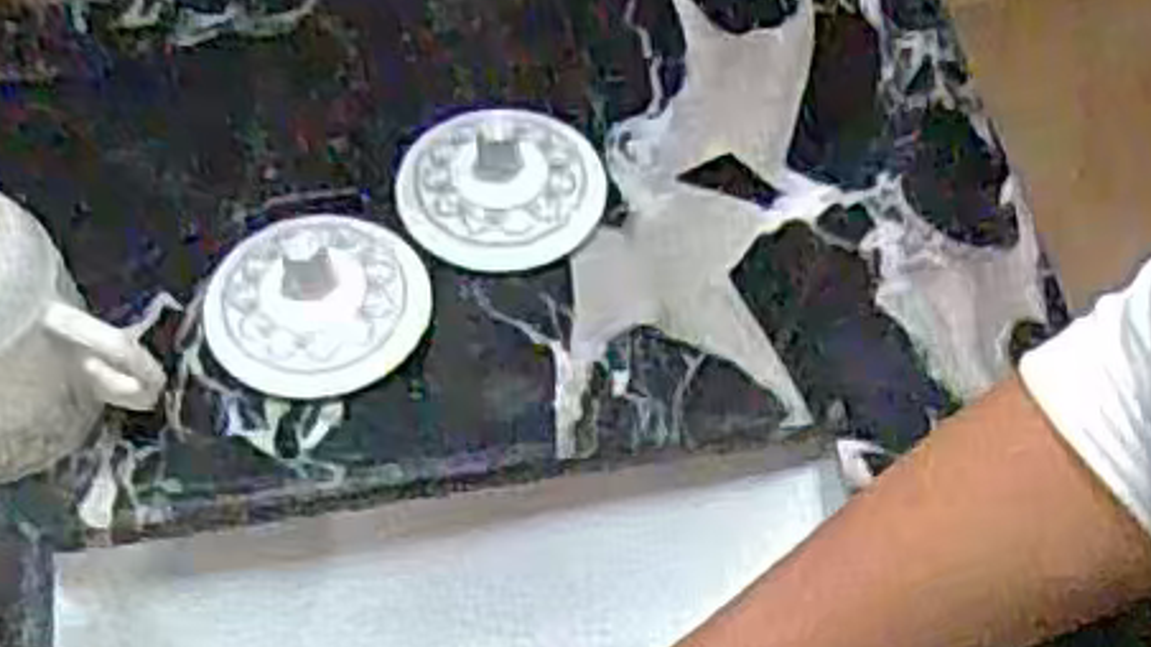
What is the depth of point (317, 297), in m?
0.571
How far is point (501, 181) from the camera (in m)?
0.606
